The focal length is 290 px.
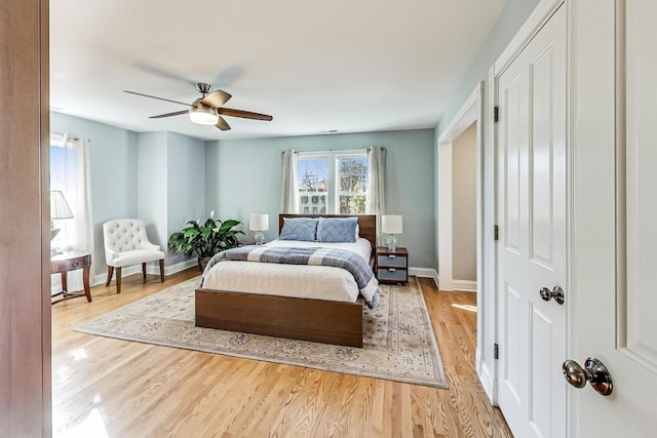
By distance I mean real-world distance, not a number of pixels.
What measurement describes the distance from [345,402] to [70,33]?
3.10m

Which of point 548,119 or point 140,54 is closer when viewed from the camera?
point 548,119

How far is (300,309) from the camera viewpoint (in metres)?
2.62

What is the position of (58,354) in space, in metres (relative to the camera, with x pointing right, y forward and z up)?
(-2.22, 2.38, -1.11)

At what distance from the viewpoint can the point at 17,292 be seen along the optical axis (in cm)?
60

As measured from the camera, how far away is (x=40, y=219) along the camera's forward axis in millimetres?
653

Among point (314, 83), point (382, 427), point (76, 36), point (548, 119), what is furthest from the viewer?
point (314, 83)

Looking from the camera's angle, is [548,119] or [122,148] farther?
[122,148]

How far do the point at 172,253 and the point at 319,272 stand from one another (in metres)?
3.63

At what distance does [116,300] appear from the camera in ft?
12.1

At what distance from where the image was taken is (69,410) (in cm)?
175

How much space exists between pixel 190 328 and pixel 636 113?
329cm

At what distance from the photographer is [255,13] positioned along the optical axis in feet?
5.96

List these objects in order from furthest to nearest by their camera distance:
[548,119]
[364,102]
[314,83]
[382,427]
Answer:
[364,102]
[314,83]
[382,427]
[548,119]

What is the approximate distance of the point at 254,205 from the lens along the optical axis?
555 cm

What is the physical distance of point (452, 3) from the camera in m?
1.73

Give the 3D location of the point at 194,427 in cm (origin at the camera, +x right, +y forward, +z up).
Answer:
(-75, 163, -117)

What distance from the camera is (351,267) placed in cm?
272

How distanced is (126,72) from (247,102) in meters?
1.19

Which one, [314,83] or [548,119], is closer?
[548,119]

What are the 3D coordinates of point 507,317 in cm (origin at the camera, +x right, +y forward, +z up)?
(102, 166, -56)

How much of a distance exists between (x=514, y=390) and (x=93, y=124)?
18.8 ft

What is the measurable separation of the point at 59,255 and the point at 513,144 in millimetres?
4641
